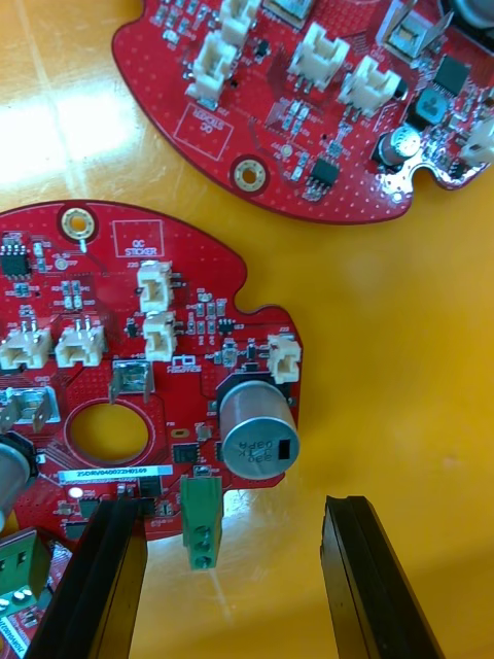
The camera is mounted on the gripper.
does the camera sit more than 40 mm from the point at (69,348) Yes
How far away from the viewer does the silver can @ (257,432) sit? 8.0 cm
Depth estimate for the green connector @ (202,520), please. 9.7 cm
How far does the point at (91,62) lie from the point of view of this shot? 8.4 cm
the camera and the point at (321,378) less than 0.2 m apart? Yes
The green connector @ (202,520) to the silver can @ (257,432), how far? 3.3 cm
